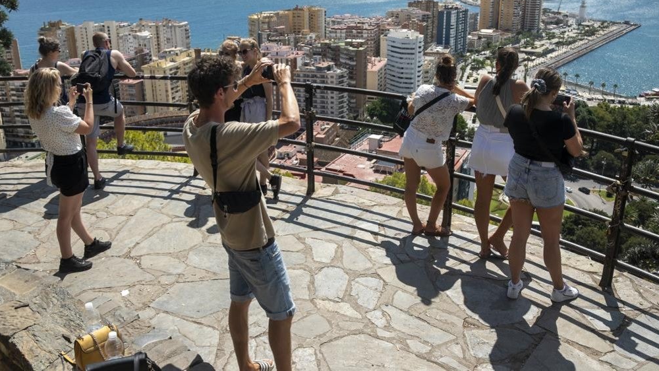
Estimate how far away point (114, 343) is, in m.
2.21
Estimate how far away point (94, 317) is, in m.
2.65
